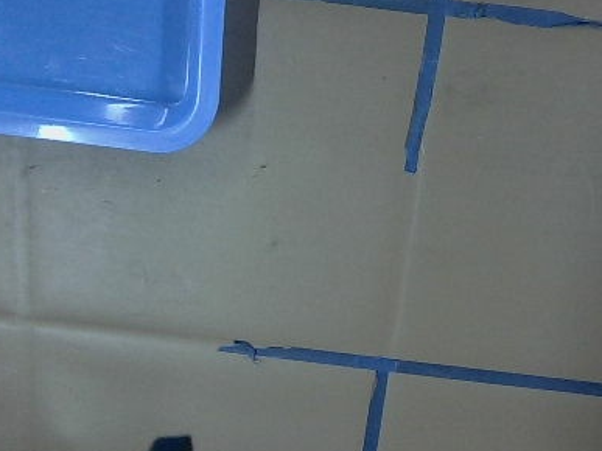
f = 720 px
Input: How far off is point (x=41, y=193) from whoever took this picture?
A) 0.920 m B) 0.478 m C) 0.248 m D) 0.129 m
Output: B
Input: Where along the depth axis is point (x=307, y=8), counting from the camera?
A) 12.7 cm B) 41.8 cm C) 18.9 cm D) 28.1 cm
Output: B
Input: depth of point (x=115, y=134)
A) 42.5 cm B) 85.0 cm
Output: A
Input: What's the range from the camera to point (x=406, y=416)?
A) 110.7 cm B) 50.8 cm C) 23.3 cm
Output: B
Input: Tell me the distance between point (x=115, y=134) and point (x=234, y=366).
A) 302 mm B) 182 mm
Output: B
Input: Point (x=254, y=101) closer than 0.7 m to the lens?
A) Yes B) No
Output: A
